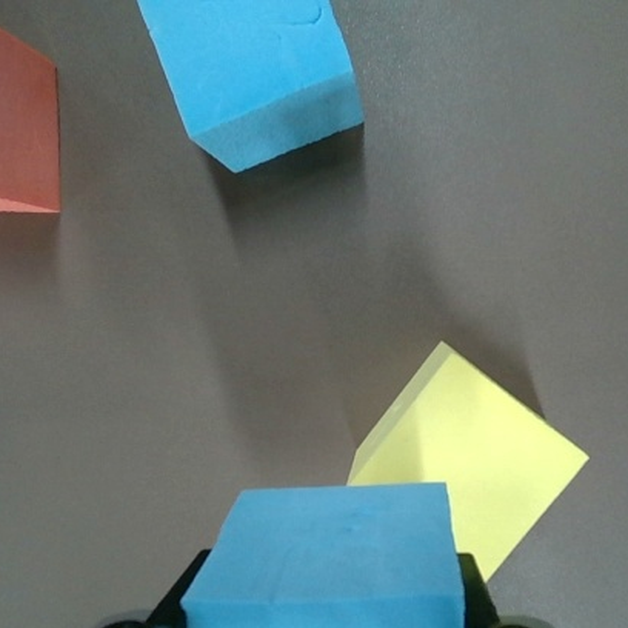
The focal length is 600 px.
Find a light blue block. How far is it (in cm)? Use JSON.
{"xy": [260, 76], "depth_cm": 19.4}
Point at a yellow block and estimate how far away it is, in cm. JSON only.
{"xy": [451, 430], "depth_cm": 20.6}
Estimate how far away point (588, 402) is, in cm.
26.3
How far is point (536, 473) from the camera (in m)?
0.21
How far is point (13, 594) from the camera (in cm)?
28.6
